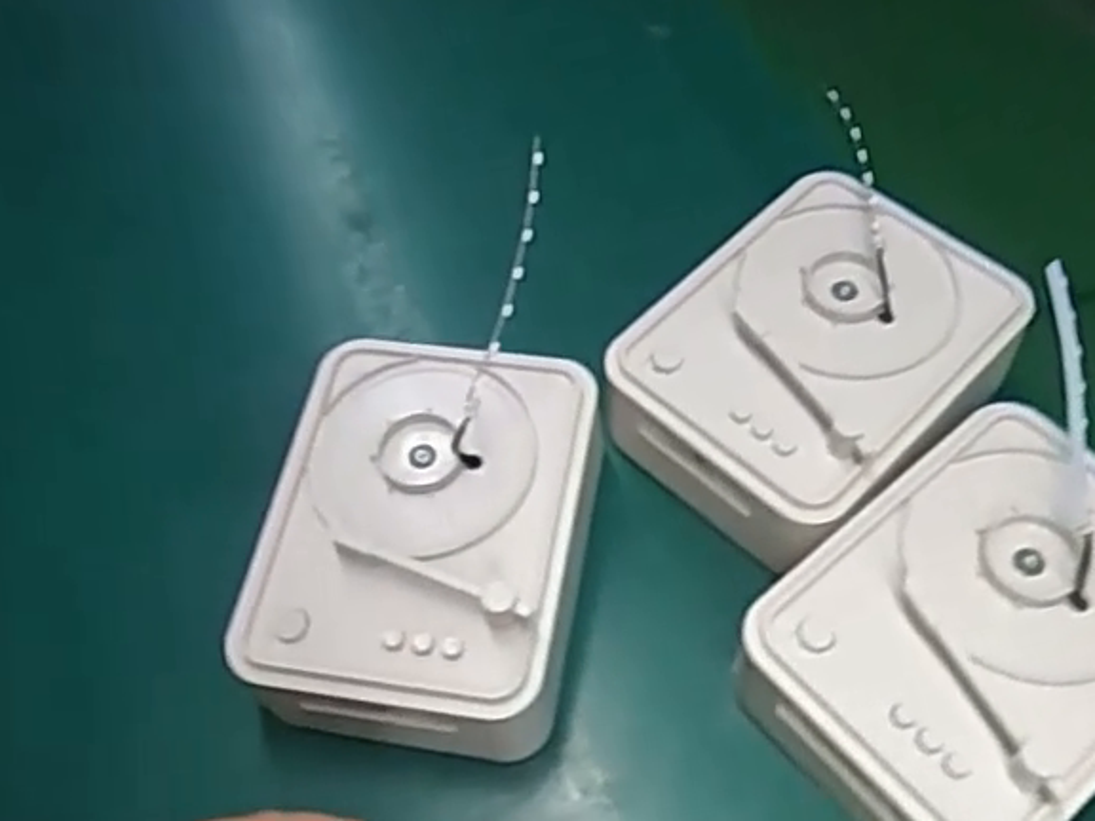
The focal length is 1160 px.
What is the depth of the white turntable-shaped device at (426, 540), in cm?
38.1
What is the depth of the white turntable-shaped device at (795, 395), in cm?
40.2
